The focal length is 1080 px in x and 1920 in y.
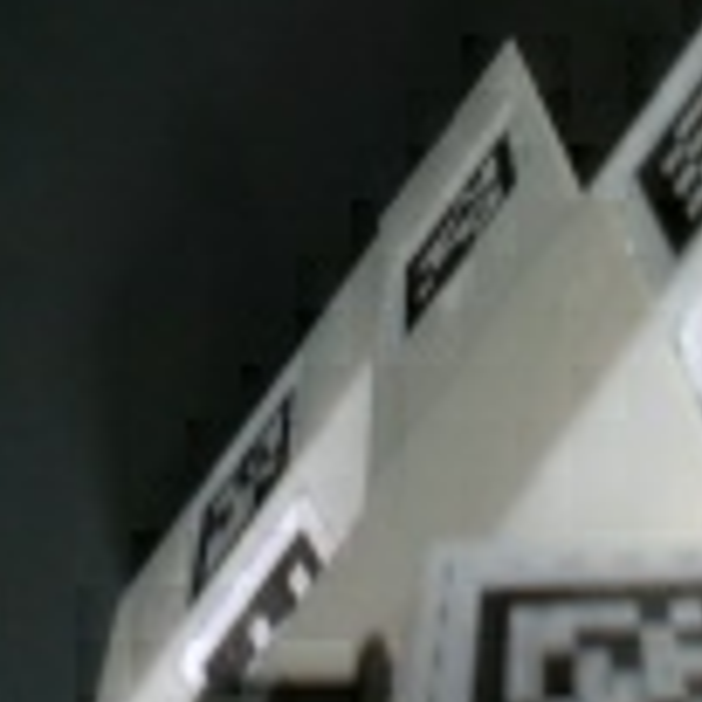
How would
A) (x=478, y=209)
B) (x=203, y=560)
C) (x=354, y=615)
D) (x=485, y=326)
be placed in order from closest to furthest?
(x=354, y=615) < (x=485, y=326) < (x=478, y=209) < (x=203, y=560)

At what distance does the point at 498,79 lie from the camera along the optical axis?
0.175 metres

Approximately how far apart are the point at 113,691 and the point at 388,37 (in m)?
0.073

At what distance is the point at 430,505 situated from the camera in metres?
0.108

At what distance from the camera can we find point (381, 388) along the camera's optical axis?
14.6 cm

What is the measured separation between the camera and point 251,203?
0.629ft

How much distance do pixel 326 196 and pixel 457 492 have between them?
0.089 metres

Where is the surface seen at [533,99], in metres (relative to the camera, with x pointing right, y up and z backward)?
(0.026, 0.021, -0.156)

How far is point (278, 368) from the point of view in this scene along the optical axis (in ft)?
0.644

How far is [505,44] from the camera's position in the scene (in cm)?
18.1

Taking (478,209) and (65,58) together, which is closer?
(478,209)

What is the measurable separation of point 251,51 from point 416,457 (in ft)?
0.265

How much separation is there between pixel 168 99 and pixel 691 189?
112mm

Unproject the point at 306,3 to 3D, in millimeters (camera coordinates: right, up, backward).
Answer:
(-8, 33, -185)

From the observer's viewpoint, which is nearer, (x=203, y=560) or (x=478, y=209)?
(x=478, y=209)

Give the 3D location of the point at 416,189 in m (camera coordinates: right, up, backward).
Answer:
(0.011, 0.015, -0.183)

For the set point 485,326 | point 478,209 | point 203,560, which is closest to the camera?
point 485,326

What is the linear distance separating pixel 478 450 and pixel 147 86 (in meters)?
0.099

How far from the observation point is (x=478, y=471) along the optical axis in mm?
105

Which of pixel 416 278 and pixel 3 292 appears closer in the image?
pixel 416 278

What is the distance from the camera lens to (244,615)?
0.169 meters

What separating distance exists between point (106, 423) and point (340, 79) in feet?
0.174

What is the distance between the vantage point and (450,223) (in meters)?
0.158
